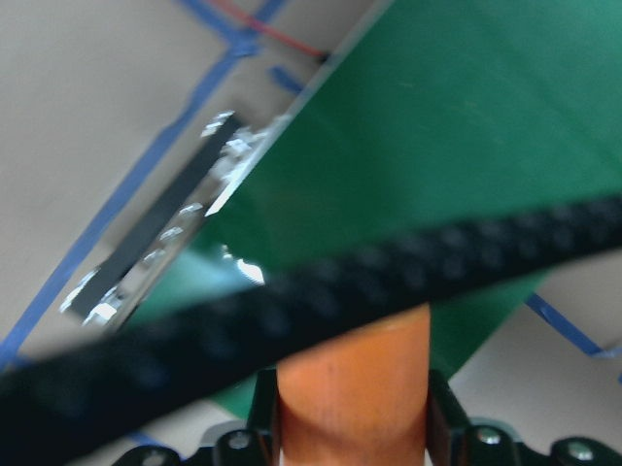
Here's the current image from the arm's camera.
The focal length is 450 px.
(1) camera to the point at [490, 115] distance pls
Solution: 20.5 cm or so.
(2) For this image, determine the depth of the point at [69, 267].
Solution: Maybe 28.0 cm.
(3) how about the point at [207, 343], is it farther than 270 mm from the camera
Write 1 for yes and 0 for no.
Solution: 0
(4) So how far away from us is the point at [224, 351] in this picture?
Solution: Around 12.7 cm.
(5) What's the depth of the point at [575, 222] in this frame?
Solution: 21.7 cm or so.
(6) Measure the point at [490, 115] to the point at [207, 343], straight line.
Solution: ~16.0 cm
